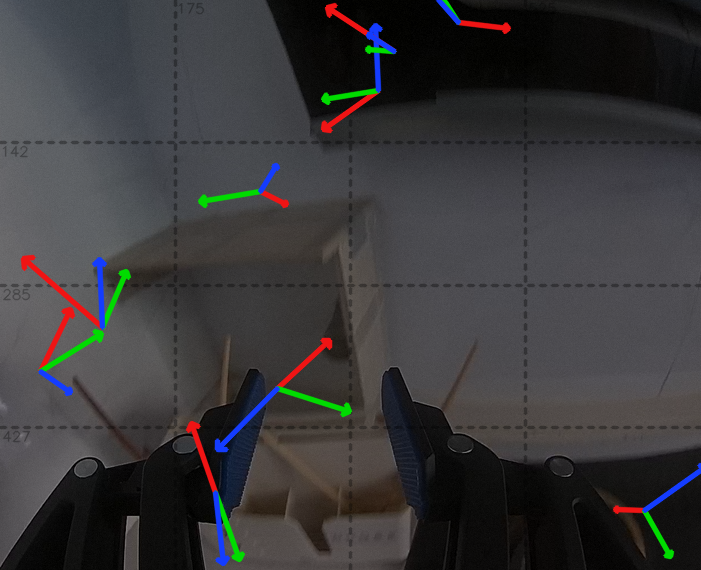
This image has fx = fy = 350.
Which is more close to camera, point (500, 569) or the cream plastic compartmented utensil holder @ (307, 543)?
point (500, 569)
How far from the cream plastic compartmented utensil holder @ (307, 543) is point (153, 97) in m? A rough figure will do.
0.52
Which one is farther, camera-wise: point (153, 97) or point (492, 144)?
point (153, 97)
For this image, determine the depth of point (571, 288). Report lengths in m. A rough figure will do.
0.30
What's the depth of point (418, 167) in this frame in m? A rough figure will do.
0.30
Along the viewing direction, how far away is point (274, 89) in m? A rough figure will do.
0.30
